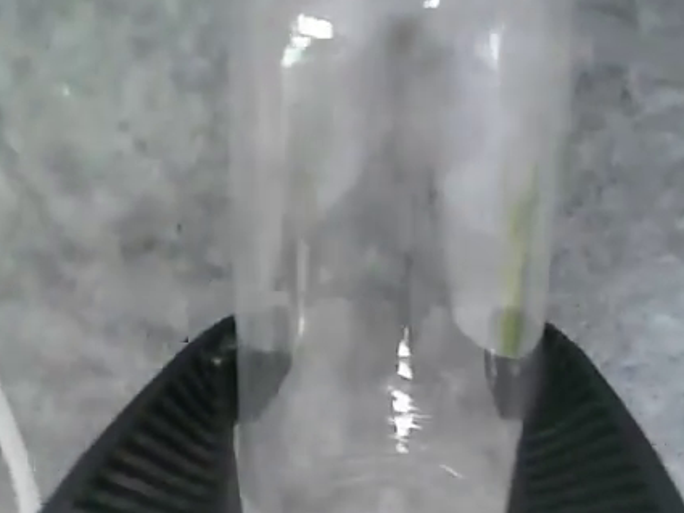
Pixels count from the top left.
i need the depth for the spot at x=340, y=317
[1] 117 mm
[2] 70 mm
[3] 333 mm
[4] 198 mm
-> 1
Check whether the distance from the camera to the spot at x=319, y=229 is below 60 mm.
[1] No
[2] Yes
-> 1
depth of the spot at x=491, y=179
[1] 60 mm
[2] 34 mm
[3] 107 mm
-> 3
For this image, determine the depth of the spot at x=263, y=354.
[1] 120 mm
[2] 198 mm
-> 1
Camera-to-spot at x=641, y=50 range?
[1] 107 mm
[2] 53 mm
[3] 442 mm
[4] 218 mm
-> 1
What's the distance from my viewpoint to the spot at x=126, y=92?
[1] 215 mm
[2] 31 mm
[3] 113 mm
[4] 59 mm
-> 3
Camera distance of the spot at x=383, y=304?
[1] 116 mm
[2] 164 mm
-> 1
